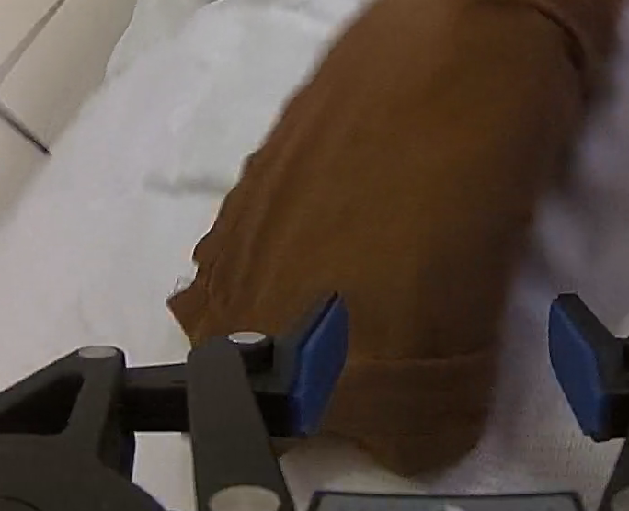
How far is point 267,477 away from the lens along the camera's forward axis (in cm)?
7.2

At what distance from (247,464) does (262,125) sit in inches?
19.41

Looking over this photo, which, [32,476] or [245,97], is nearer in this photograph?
[32,476]

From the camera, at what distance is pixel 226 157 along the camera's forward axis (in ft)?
1.866

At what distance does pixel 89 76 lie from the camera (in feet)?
7.350

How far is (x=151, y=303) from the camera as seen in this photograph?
1.627 feet

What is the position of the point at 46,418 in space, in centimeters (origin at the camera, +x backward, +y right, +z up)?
(-8.9, -3.8, -2.4)

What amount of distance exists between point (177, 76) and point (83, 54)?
159.0cm

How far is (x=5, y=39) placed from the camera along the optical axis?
206.8 centimetres

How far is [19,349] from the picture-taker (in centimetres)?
65.2

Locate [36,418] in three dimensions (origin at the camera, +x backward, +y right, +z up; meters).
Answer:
(-0.088, -0.039, -0.023)

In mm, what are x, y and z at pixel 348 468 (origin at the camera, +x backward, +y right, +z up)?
(-205, 8, -66)

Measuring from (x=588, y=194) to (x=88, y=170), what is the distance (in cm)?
82.5

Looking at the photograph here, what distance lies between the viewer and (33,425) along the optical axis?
8.7cm

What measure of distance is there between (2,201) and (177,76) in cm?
154.0

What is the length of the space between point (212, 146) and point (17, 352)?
30.3cm

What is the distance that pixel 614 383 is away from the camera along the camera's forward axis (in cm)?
8.8

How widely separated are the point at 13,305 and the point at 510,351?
72.5 centimetres

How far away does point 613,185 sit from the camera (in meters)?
0.203
